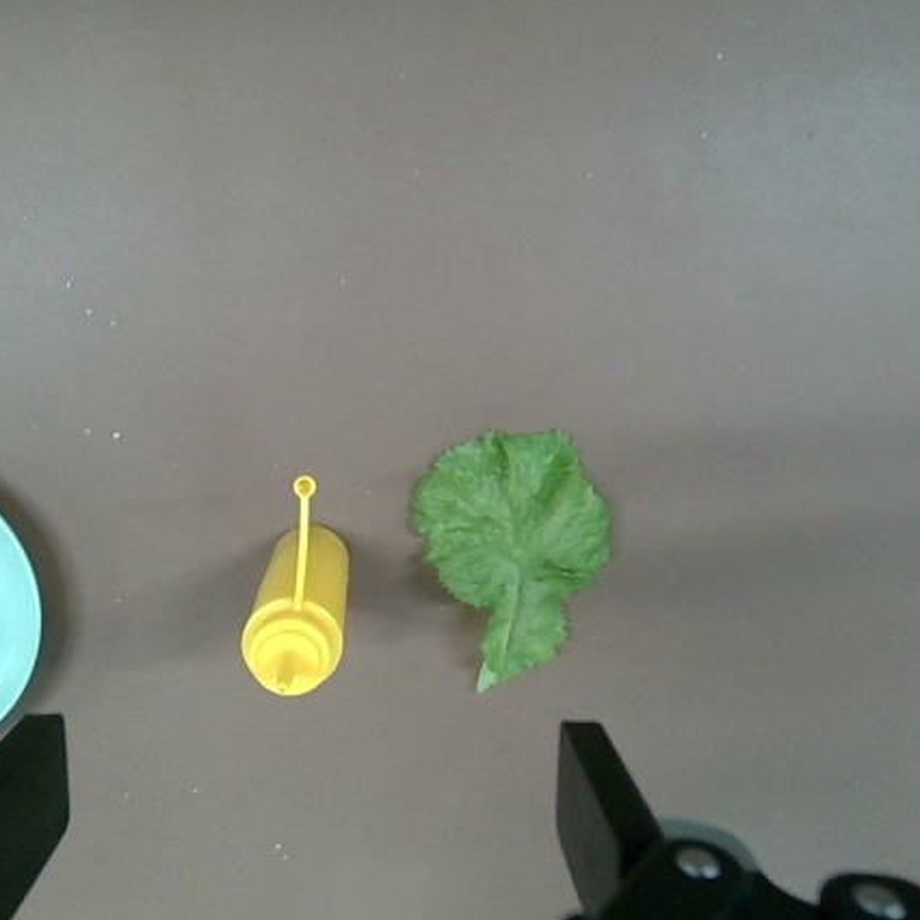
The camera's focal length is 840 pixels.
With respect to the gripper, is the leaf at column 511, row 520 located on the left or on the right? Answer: Right
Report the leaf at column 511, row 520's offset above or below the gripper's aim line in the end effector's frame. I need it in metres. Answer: 0.037m down
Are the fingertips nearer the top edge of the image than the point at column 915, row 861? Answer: Yes
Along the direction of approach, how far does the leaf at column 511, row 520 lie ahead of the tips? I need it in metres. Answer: 0.354m
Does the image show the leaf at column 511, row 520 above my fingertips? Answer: Yes
